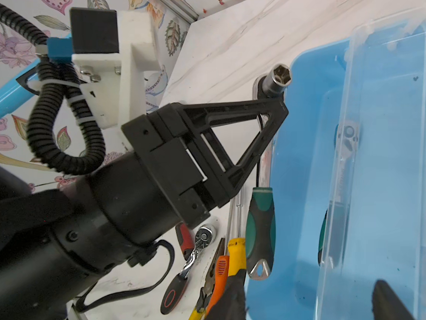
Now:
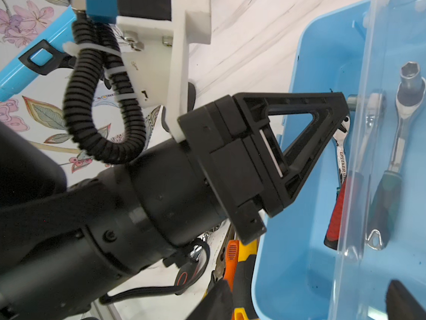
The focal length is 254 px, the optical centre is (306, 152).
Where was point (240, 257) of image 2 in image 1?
[230, 272]
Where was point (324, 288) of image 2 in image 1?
[310, 298]
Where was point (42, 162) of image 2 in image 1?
moved
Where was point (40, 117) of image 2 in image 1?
hidden
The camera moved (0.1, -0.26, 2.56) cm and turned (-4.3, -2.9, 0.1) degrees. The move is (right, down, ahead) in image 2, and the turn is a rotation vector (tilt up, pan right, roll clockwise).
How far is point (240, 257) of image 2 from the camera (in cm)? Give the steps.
Same point in image 1: (230, 272)
Lens distortion: small, but non-square pixels can throw off triangulation
Estimated depth ≈ 30.5 cm
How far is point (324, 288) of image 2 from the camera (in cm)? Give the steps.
Same point in image 1: (310, 298)
Lens distortion: small, but non-square pixels can throw off triangulation
Estimated depth ≈ 25.6 cm
